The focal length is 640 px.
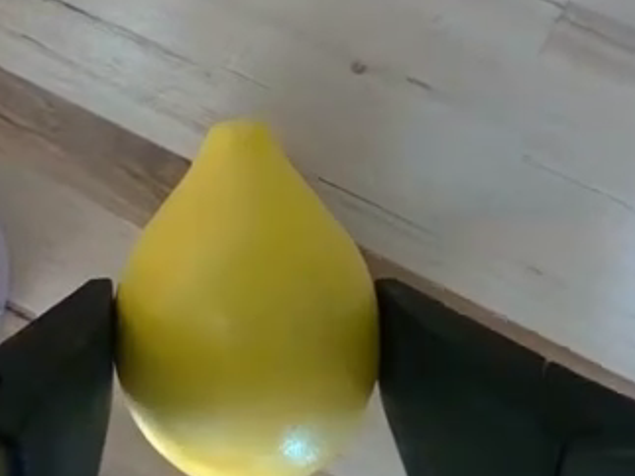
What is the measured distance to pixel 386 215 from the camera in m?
0.128

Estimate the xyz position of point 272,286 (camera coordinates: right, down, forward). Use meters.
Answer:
(-0.007, 0.007, 0.093)

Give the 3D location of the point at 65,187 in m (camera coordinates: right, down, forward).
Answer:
(-0.052, -0.010, 0.126)

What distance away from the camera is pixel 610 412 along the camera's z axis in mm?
71

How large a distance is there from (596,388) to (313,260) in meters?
0.039

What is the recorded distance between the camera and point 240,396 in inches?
3.57

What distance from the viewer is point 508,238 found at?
129 mm

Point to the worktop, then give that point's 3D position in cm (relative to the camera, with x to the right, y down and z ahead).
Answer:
(508, 77), at (3.5, -3.0, 12.5)

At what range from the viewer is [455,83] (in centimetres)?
12.5

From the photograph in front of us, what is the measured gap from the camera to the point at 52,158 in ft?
0.410

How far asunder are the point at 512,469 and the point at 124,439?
86 mm

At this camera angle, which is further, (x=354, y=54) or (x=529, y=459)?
(x=354, y=54)

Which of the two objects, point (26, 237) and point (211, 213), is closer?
point (211, 213)

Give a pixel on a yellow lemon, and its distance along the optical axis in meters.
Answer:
[248, 325], 0.091 meters

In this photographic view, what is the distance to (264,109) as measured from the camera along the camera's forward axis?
0.410 ft

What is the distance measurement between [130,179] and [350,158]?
0.044 metres

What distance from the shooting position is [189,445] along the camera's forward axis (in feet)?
0.308

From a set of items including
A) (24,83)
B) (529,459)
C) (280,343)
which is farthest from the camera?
(24,83)

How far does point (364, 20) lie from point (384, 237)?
42 millimetres
